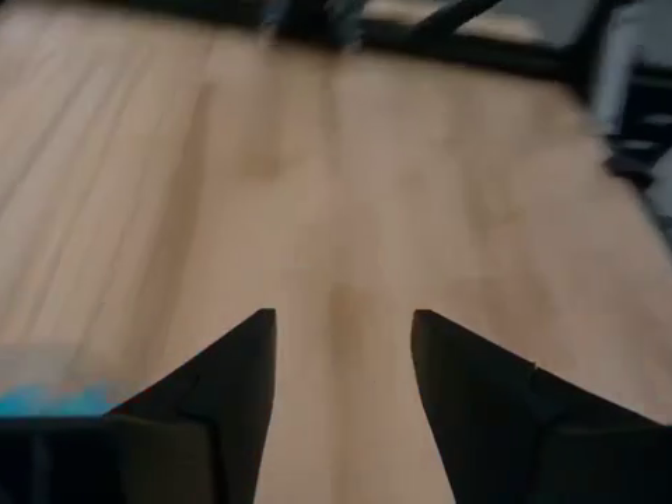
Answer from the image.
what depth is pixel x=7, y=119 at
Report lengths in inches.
14.9in

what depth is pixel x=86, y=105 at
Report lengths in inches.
16.2in

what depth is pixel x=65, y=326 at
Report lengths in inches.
10.8in

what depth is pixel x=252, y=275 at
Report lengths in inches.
13.0in

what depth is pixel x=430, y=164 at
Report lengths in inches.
18.1in

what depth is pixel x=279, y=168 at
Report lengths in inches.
16.1in

